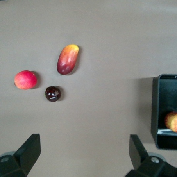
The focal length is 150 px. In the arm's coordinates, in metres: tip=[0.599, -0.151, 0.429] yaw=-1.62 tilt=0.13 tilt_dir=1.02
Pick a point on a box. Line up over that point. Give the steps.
Box: pixel (155, 106)
Spot straight below the gripper: (104, 97)
Error right in the picture ≈ 0.171 m
Error up in the picture ≈ -0.025 m
Picture right, in the arm's axes = (cos(yaw), sin(yaw)) = (cos(-1.62), sin(-1.62)) = (-0.049, -0.999)
Picture up, in the arm's axes = (-sin(yaw), cos(yaw)) = (0.999, -0.049)
Move = error right * picture right + error up * picture up = 0.171 * (-0.049, -0.999) + (-0.025) * (0.999, -0.049) = (-0.033, -0.170) m
Target = tip + move = (0.599, -0.151) + (-0.033, -0.170) = (0.566, -0.321) m
Distance to move = sqrt((-0.033)^2 + (-0.170)^2) = 0.173 m
Already lined up (within 0.02 m)? 0.173 >= 0.02, so no
